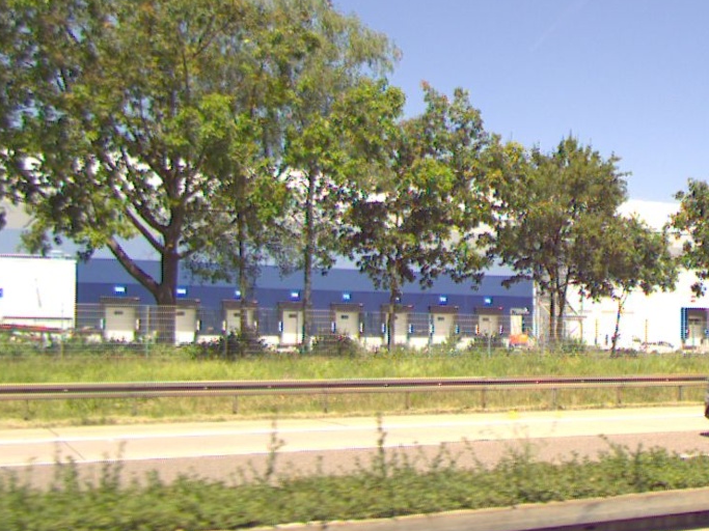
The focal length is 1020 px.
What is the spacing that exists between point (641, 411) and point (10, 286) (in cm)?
6612

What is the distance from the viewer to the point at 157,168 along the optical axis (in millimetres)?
37484

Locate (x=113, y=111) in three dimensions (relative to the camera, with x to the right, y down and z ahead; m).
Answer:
(-7.83, -4.92, 36.80)

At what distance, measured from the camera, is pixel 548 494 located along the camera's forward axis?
13.9 ft

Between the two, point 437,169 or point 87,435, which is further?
point 437,169

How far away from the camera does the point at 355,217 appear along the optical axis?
4808 cm

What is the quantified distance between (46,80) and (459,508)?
36.8 meters

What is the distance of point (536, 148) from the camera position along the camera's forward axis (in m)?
47.6

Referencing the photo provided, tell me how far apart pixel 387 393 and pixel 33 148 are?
20.5m

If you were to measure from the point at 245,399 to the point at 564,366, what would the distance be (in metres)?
10.1

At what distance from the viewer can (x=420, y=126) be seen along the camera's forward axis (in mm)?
43354

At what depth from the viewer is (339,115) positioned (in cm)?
3544

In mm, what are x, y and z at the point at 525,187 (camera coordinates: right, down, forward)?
(7571, -3334, 44651)

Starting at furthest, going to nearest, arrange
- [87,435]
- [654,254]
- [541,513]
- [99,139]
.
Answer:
[654,254], [99,139], [87,435], [541,513]

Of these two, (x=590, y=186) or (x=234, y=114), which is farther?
(x=590, y=186)

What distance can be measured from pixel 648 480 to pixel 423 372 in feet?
63.8

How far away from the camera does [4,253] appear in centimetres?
7898

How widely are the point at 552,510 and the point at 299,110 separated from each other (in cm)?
3783

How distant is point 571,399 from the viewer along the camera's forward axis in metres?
24.5

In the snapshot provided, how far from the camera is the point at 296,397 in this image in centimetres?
2545

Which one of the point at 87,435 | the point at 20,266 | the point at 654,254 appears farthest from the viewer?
the point at 20,266

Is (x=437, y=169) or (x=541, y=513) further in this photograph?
(x=437, y=169)

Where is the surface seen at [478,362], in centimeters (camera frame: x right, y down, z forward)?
(364, 275, 2984)
